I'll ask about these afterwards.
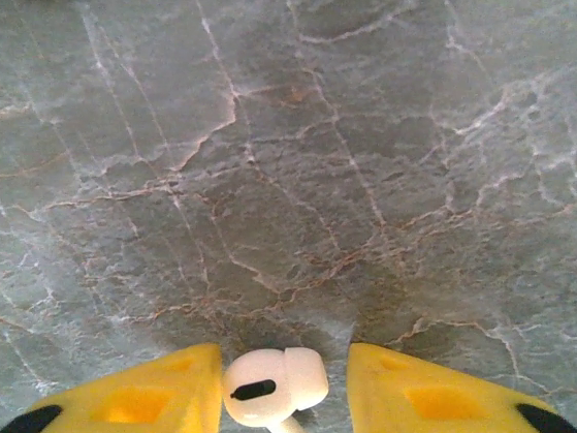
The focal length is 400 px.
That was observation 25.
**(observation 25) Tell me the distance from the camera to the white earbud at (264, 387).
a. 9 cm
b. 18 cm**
a

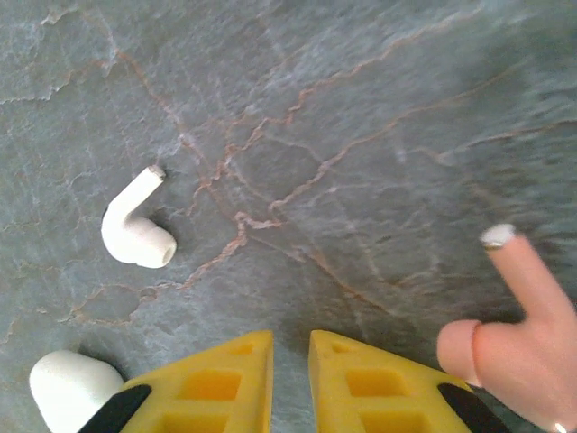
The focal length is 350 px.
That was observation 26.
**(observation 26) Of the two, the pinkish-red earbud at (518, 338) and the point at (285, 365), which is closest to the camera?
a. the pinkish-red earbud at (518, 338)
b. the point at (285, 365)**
a

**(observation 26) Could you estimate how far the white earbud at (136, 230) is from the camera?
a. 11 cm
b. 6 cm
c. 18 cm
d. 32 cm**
a

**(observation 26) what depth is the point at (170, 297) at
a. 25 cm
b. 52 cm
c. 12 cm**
c

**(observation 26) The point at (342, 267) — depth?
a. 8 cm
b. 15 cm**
a

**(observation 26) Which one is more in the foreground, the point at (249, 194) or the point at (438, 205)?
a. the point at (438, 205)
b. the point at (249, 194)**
a

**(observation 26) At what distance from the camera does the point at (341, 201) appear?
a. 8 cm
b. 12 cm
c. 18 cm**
a

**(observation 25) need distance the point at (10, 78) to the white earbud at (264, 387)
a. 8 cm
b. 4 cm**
a

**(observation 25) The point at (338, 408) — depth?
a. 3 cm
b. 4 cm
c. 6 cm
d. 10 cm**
d

